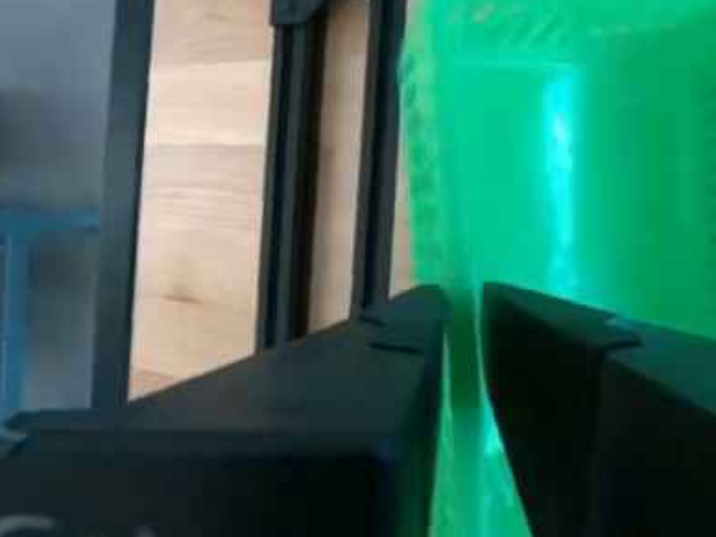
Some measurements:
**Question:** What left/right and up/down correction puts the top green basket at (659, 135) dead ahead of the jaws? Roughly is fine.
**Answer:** right: 7 cm, then up: 1 cm

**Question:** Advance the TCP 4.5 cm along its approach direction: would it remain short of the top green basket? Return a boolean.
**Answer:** true

